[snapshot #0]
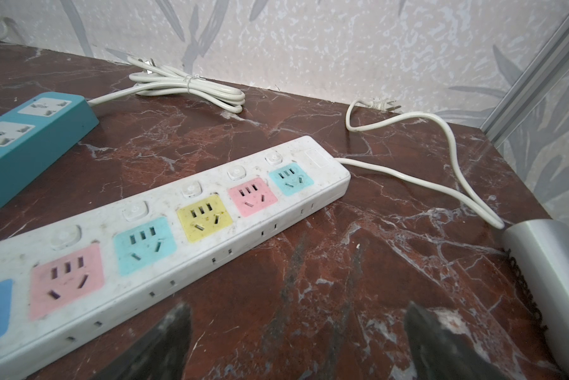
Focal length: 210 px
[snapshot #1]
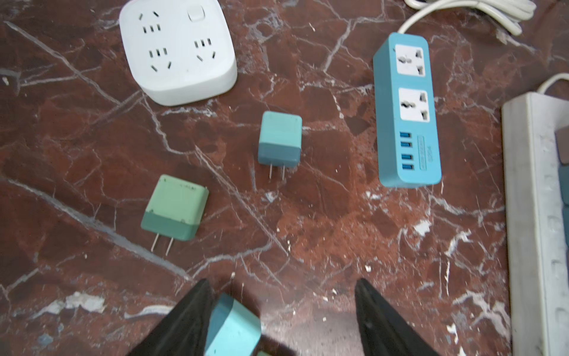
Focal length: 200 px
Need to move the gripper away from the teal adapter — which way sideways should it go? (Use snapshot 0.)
right

